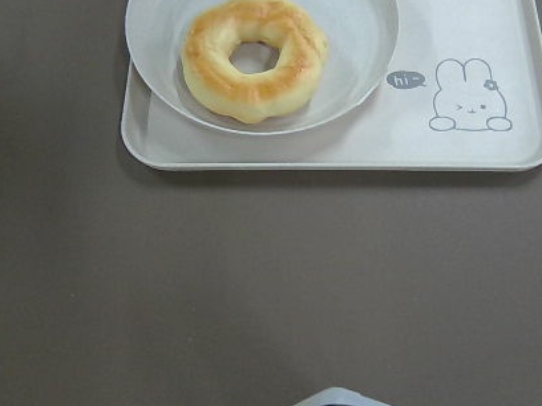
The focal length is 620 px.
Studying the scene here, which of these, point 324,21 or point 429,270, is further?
point 324,21

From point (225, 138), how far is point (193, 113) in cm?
2.8

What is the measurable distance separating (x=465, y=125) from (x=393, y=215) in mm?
90

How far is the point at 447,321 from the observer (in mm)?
384

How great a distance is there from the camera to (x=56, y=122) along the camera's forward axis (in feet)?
1.47

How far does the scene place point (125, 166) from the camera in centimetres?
43.4

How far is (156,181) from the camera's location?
429 mm

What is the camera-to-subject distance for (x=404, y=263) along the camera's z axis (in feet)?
1.31

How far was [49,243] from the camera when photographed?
413 millimetres

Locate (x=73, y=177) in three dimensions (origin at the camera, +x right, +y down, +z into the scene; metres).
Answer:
(-0.135, -0.018, 0.432)

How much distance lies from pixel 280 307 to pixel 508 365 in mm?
144

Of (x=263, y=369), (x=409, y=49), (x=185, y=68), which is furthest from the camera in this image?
(x=409, y=49)

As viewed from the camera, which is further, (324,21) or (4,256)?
(324,21)

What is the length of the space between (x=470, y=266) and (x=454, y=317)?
0.120 ft

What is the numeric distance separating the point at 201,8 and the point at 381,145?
0.588 feet

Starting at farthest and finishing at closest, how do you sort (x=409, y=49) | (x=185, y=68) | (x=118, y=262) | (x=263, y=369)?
1. (x=409, y=49)
2. (x=185, y=68)
3. (x=118, y=262)
4. (x=263, y=369)

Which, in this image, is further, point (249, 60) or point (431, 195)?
point (249, 60)

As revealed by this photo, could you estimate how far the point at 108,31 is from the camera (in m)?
0.48

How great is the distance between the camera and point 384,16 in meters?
0.46

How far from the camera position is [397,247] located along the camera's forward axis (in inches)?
15.91

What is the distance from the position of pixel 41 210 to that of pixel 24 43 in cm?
14.2

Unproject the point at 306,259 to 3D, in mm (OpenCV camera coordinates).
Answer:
(23, 37, 403)

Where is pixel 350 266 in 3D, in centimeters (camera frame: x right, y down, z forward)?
(5.1, 4.1, 40.0)
